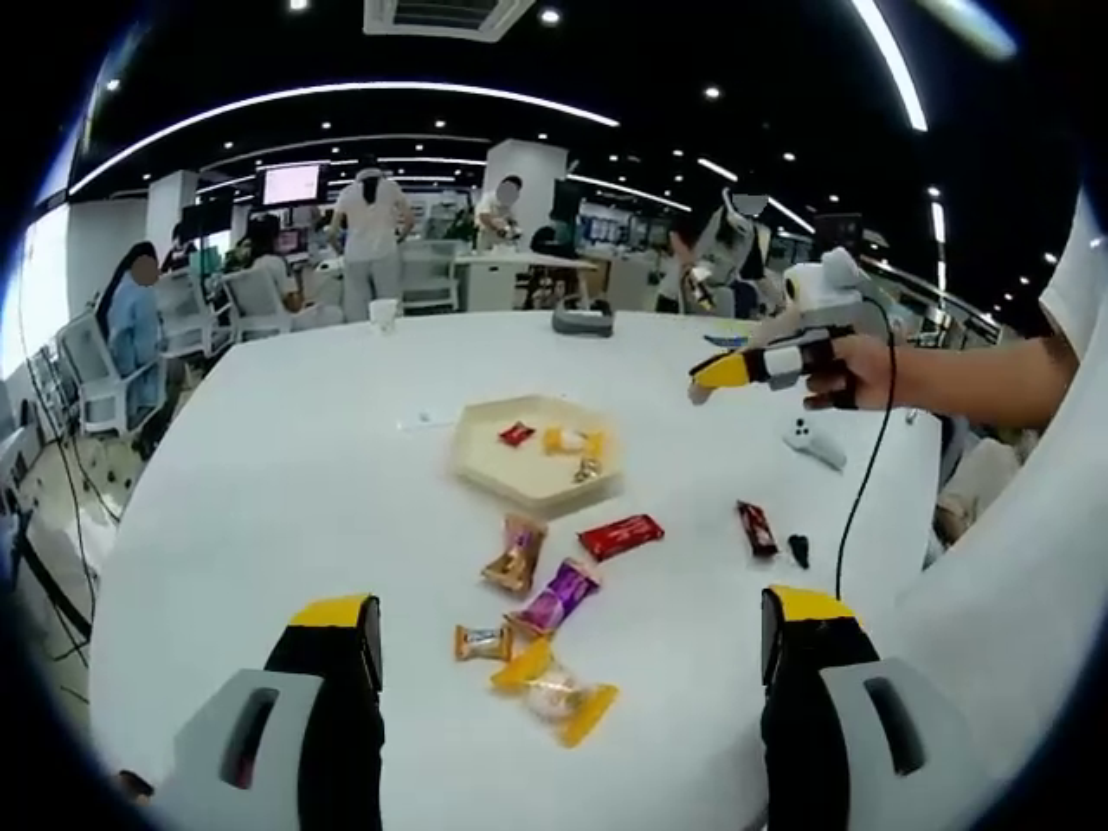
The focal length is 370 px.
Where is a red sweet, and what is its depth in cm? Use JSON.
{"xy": [516, 433], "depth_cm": 46.2}
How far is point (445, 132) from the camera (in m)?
3.90
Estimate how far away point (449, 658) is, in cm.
21.7
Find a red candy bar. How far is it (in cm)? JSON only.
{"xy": [625, 535], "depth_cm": 33.6}
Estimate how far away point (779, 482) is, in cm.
46.0
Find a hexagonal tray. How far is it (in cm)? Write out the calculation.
Location: (521, 475)
Edges: (454, 455), (618, 455)
Size in pixels = 618 - 454 = 164 px
Physical size ~ 19.6 cm
Depth = focal length * physical size / size in pixels = 370 * 19.6 / 164 = 44.2 cm
